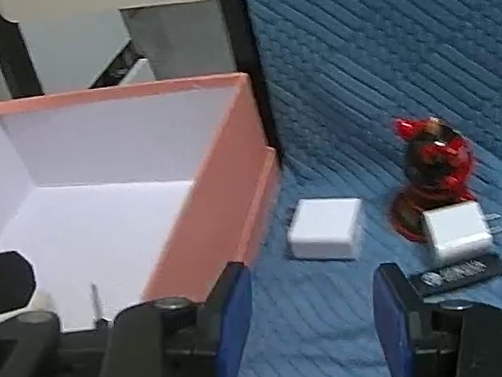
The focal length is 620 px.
Operator: For a two-finger grasp, how wide is the white cube (cm)? Roughly is fine.
Robot: 6cm
